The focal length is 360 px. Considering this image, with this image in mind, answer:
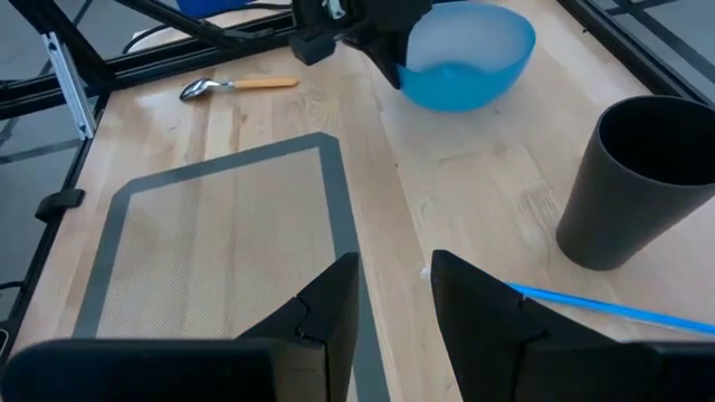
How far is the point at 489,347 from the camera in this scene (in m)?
0.068

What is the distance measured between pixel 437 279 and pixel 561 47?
501 millimetres

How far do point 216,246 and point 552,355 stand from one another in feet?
1.254

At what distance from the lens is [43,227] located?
0.496 m

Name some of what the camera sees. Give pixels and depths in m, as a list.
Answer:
- black cup (642,184): 0.205 m
- blue utensil (603,307): 0.285 m

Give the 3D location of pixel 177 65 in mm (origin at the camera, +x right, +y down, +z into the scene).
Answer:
(-298, -226, 587)

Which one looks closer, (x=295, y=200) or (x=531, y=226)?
(x=531, y=226)

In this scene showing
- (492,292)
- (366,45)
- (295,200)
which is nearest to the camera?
(492,292)

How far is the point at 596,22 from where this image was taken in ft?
1.542

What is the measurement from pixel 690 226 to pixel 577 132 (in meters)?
0.135

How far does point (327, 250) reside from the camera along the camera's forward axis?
1.183ft

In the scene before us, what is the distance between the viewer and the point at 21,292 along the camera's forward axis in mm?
394

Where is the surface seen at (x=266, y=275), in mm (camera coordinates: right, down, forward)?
(-91, 71, 356)

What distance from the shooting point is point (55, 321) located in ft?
1.206

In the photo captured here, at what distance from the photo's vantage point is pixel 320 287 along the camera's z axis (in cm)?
7.8

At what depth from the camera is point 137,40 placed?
67.7 centimetres

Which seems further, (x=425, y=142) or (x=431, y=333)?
(x=425, y=142)

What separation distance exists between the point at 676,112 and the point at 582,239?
0.347 feet
